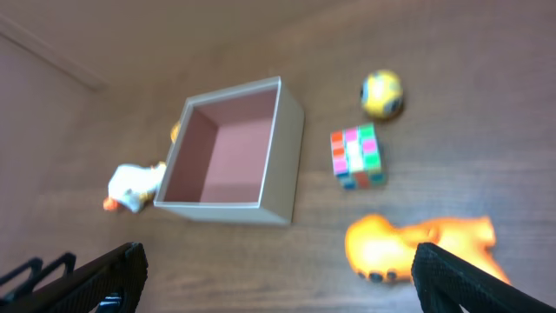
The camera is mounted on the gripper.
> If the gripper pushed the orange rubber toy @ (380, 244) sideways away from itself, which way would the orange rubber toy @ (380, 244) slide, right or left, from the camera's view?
right
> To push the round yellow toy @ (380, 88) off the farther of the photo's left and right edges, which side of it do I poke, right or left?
right
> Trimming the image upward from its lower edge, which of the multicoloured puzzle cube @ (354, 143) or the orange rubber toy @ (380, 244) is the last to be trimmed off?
the multicoloured puzzle cube
